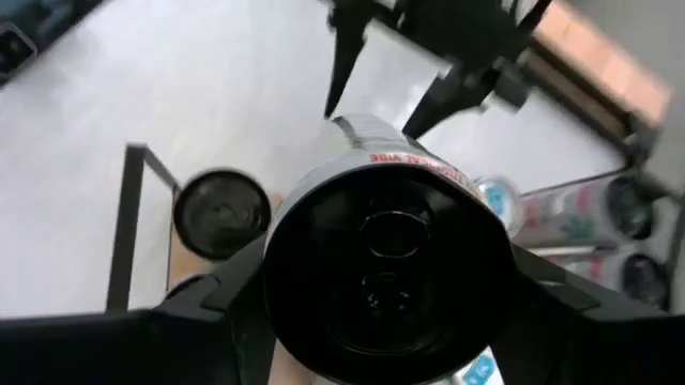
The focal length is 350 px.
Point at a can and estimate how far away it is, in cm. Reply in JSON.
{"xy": [595, 213], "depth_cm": 28.5}
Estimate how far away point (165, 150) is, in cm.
39.1
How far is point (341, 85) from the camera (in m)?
0.264
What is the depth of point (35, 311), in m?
0.329
